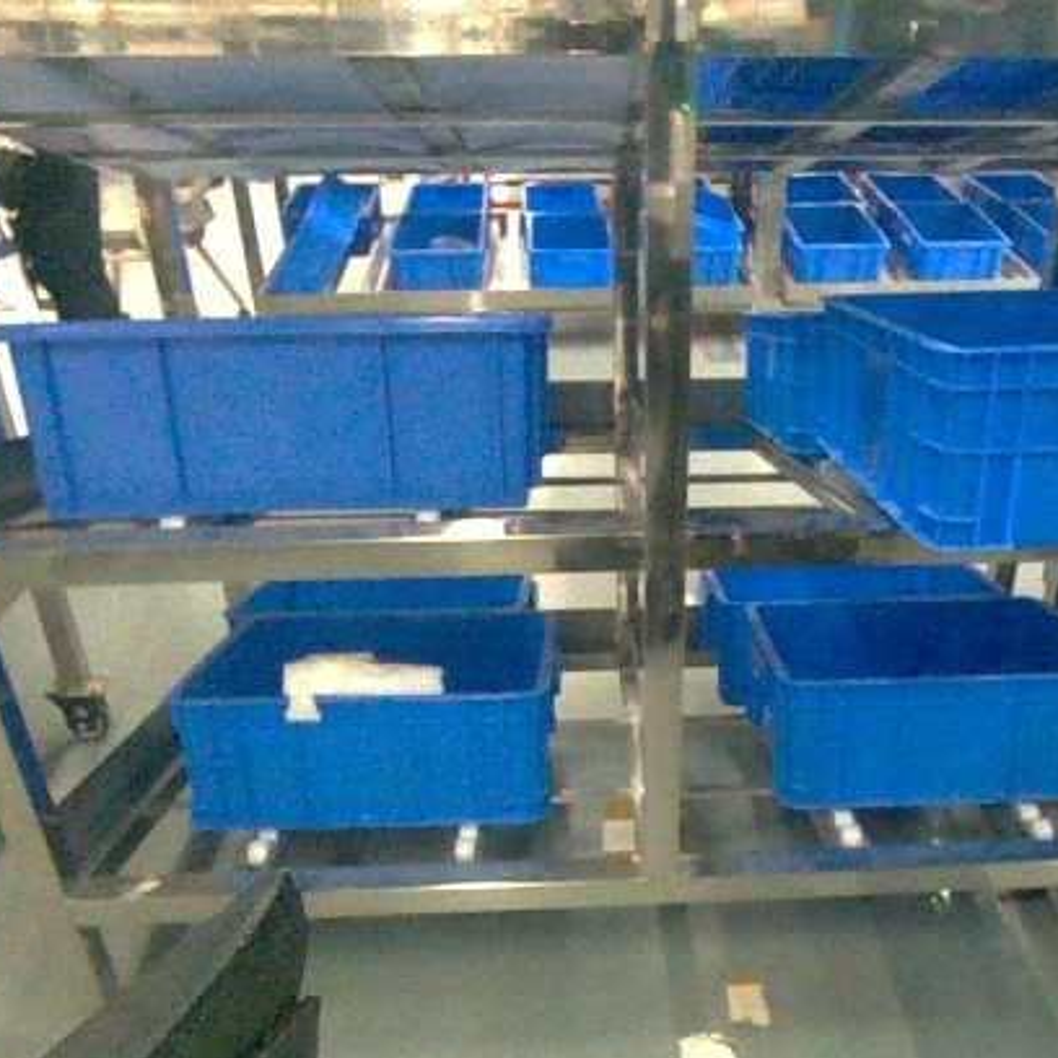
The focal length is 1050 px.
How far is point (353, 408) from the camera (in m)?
0.935
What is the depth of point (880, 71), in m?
0.875
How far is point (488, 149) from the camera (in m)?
1.241
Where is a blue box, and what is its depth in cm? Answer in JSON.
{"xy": [400, 413], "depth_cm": 93.8}
